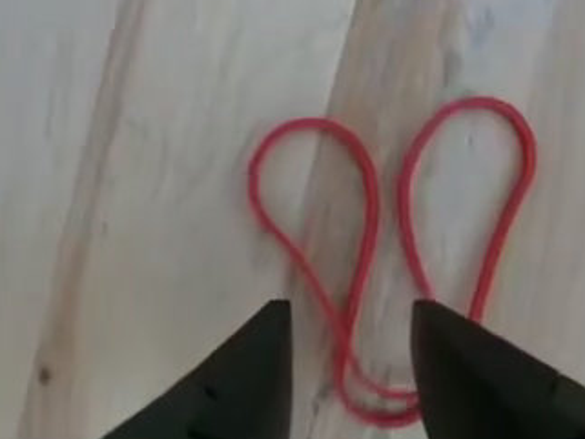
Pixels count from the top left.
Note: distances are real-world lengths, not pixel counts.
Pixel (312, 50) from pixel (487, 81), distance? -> 1.6in
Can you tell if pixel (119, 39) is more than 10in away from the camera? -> no
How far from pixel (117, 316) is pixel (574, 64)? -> 4.7in
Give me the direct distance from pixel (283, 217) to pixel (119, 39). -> 2.0in
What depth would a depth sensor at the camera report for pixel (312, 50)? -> 5.0in
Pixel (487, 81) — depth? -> 5.3in
